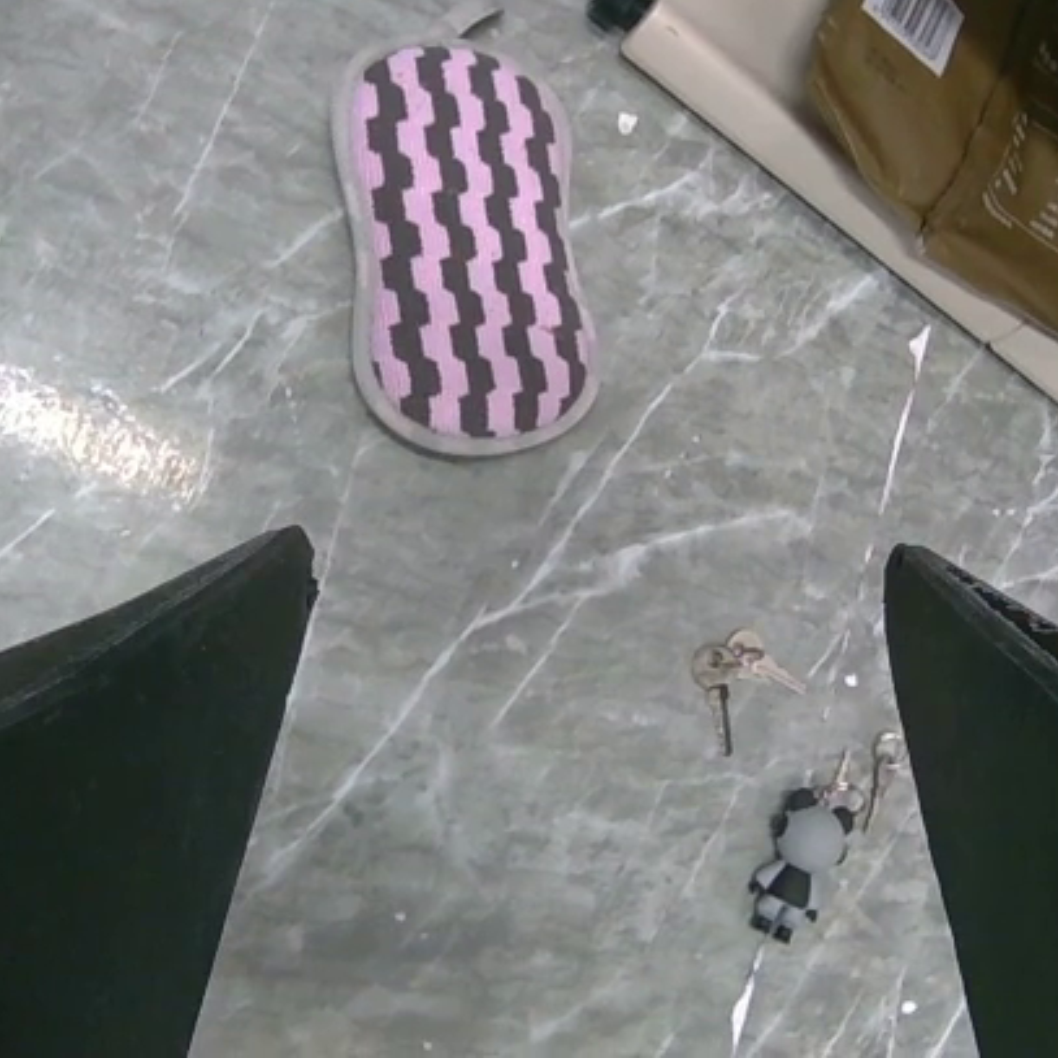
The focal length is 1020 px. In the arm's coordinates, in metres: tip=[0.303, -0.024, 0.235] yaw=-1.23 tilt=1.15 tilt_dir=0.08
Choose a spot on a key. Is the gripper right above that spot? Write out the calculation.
Key: pixel (710, 661)
Going straight down, the gripper lands at: (292, 604)
Gap right in the picture ≈ 0.164 m
Gap up in the picture ≈ -0.018 m
Picture right, in the arm's axes = (cos(yaw), sin(yaw)) = (cos(-1.23), sin(-1.23)) = (0.334, -0.942)
Picture up, in the arm's axes = (-sin(yaw), cos(yaw)) = (0.942, 0.334)
Move = gap right × picture right + gap up × picture up = 0.164 × (0.334, -0.942) + (-0.018) × (0.942, 0.334) = (0.038, -0.160) m
Goal = tip + move = (0.303, -0.024) + (0.038, -0.160) = (0.341, -0.184) m
Distance to move = √(0.038² + (-0.160)²) = 0.164 m
Lined up (within 0.02 m)? 0.164 ≥ 0.02, so no
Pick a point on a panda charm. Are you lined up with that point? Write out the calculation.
Panda charm: pixel (809, 830)
Going straight down, the gripper lands at: (292, 604)
Gap right in the picture ≈ 0.202 m
Gap up in the picture ≈ -0.085 m
Picture right, in the arm's axes = (cos(yaw), sin(yaw)) = (cos(-1.23), sin(-1.23)) = (0.334, -0.942)
Picture up, in the arm's axes = (-sin(yaw), cos(yaw)) = (0.942, 0.334)
Move = gap right × picture right + gap up × picture up = 0.202 × (0.334, -0.942) + (-0.085) × (0.942, 0.334) = (-0.013, -0.219) m
Goal = tip + move = (0.303, -0.024) + (-0.013, -0.219) = (0.290, -0.243) m
Distance to move = √((-0.013)² + (-0.219)²) = 0.219 m
Lined up (within 0.02 m)? 0.219 ≥ 0.02, so no
